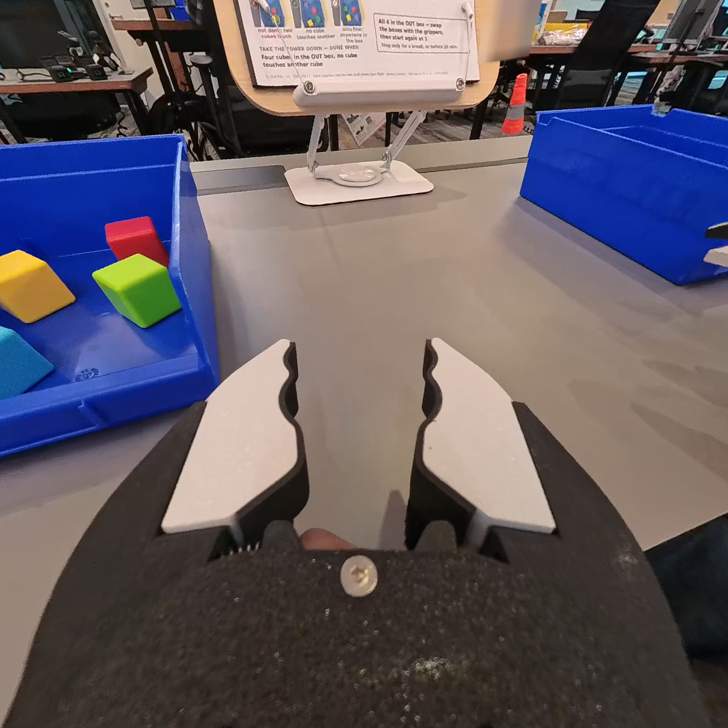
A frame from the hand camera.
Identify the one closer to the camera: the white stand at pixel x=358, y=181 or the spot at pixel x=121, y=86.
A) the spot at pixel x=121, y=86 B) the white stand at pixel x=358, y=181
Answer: B)
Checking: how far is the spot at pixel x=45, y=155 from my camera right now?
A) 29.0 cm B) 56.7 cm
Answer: A)
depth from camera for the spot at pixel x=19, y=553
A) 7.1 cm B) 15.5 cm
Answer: B)
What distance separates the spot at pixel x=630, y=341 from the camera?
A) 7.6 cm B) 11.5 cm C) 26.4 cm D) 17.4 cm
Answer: C)
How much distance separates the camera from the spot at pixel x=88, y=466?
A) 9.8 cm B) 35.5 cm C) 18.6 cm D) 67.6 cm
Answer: C)
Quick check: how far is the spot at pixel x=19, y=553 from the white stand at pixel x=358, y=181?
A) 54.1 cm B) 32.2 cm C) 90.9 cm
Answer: A)
